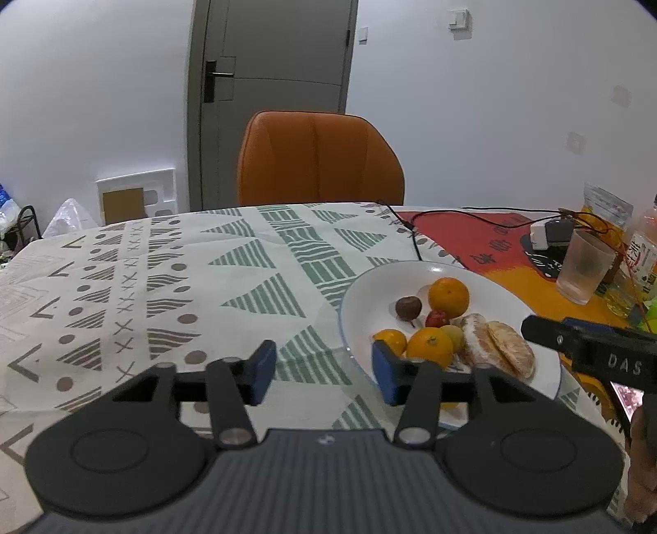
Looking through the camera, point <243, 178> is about 63 cm away.
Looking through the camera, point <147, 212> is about 142 cm away.
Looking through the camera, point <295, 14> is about 119 cm away.
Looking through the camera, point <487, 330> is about 26 cm away.
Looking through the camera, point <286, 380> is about 22 cm away.
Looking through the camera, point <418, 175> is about 118 cm away.
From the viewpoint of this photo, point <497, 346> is 24 cm away.
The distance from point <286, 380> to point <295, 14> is 177 cm.
